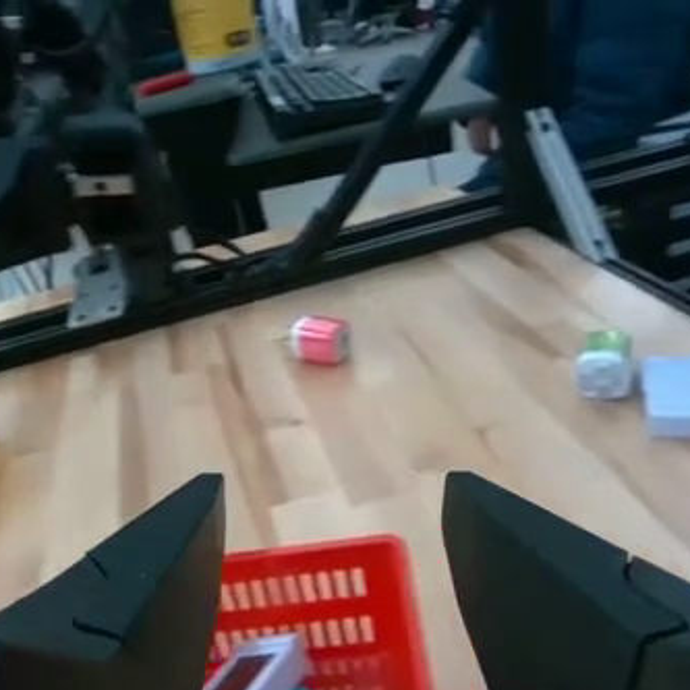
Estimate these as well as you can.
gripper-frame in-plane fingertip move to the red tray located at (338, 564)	right by 1.4 centimeters, down by 10.5 centimeters
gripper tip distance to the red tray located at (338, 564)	16.7 centimeters
